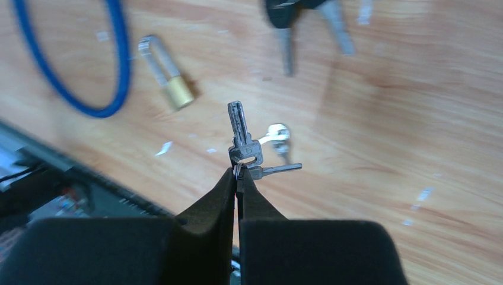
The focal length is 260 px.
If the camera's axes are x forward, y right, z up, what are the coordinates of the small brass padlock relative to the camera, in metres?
(0.239, -0.069, 0.048)
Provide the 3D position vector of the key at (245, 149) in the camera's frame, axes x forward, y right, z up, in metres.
(0.137, -0.002, -0.005)
